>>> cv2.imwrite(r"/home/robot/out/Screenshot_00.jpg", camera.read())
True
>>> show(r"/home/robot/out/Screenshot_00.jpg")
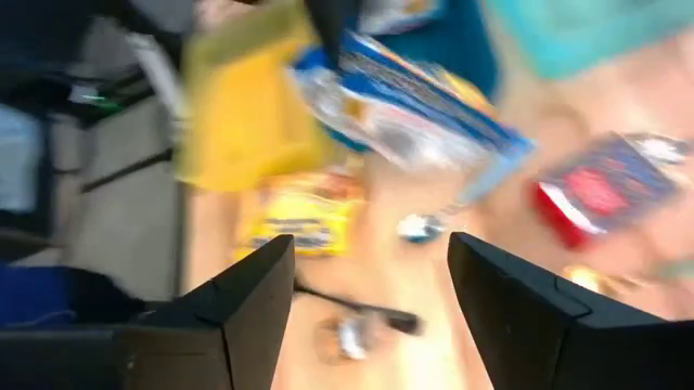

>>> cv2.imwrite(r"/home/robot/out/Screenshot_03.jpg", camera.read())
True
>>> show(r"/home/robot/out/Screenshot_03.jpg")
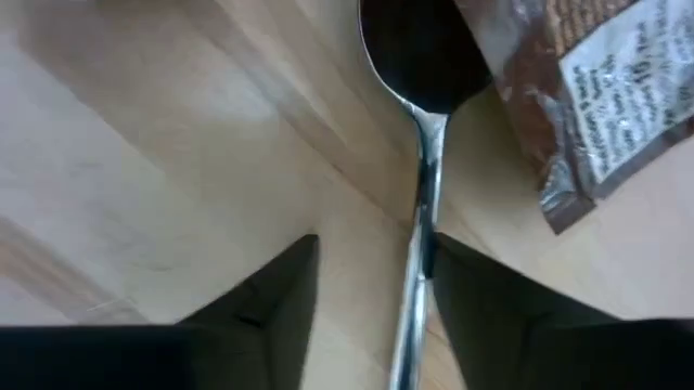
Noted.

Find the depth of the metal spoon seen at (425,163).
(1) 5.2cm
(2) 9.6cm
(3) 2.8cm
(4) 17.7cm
(2)
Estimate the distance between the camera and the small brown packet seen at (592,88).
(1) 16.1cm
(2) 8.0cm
(2)
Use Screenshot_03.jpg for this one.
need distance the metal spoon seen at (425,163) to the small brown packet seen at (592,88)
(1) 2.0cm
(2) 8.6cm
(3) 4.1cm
(3)
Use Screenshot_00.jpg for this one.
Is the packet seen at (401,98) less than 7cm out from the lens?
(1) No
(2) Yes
(1)
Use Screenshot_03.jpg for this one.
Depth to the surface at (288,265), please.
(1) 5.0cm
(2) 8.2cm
(2)
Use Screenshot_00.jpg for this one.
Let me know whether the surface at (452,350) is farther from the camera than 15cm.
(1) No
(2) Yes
(2)
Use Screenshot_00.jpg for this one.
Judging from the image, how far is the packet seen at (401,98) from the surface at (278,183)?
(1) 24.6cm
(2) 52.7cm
(1)
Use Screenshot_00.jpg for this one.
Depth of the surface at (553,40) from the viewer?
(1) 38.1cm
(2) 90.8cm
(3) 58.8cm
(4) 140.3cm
(1)
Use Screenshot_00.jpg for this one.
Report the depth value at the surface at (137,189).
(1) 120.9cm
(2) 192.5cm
(2)
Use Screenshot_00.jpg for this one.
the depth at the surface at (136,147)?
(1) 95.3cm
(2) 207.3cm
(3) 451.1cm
(2)
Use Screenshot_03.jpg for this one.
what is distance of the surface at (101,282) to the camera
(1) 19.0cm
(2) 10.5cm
(2)
